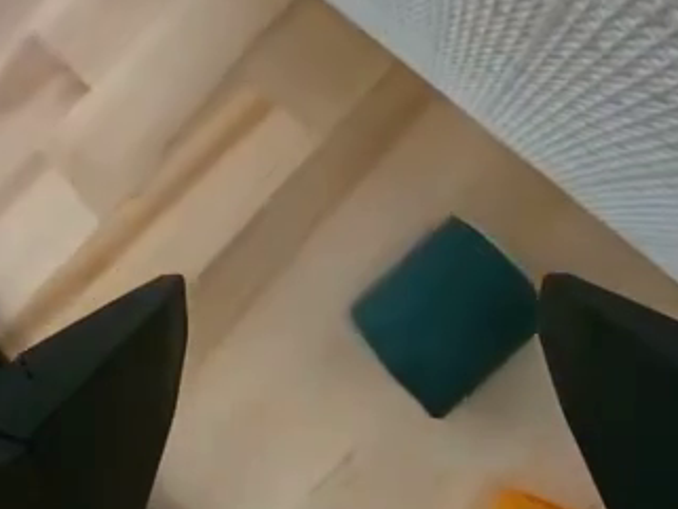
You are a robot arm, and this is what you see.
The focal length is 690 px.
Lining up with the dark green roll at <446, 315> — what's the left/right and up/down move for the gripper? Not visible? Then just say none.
Right: 3.5 cm, down: 6.1 cm
